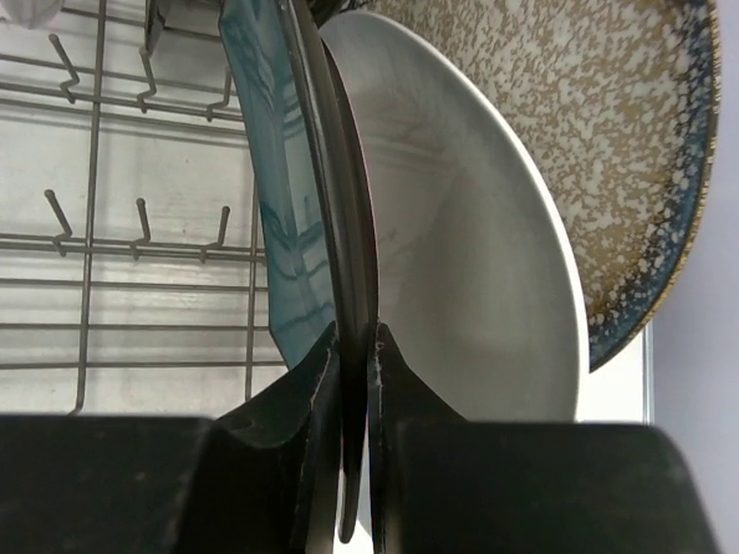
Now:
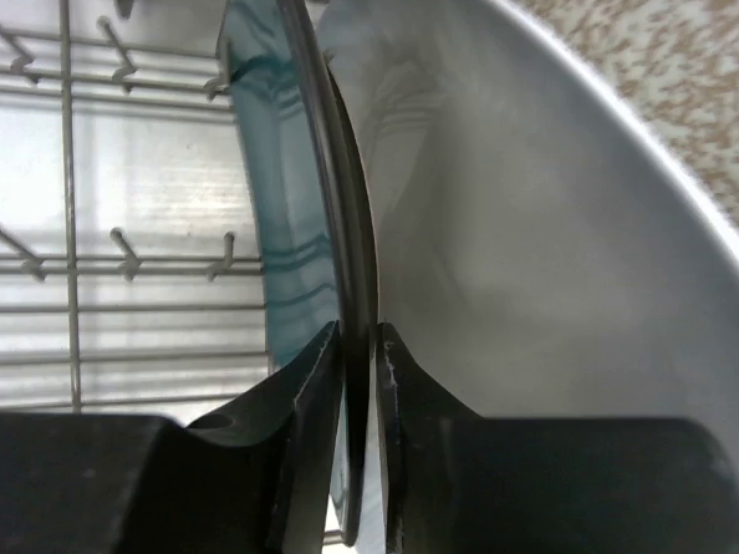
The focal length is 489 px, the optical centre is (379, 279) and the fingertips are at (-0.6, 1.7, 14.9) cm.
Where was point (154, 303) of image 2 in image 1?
[152, 282]
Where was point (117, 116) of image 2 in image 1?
[130, 134]
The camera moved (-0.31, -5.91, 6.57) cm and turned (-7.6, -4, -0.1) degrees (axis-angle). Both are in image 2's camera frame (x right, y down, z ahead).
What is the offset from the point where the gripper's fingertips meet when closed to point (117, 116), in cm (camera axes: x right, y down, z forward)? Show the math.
In image 1: (130, 134)
Lens distortion: small
Without the rotation = (130, 134) rotated by (7.6, 4, 0.1) degrees = (161, 66)
Parallax in y = 66 - 116 = -50 px
Pixels from centre = 66 - 279 = -213 px
Depth = (focal length × move down - pixels from centre × move ahead) / parallax = (489 × (-5.91) - (-213) × 6.57) / (-50) = (-2889.99 - (-1399.41)) / (-50) = -1490.58 / (-50) = 29.8 cm
Right of the camera ≈ -16.2 cm
Down from the camera ≈ -10.1 cm
Offset = (right, down, depth) - fingertips = (-16.2, -10.1, 29.8) - (-0.6, 1.7, 14.9) = (-15.6, -11.8, 14.9) cm
Between the fingers? no
